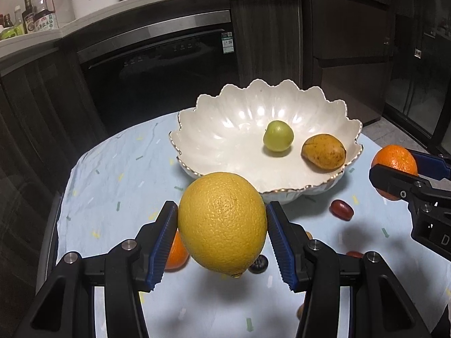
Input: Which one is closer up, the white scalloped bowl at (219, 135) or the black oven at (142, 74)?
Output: white scalloped bowl
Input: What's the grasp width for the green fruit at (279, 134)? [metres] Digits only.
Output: 0.043
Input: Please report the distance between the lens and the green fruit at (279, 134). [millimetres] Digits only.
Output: 297
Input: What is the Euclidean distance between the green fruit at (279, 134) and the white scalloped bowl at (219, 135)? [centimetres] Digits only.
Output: 11.6
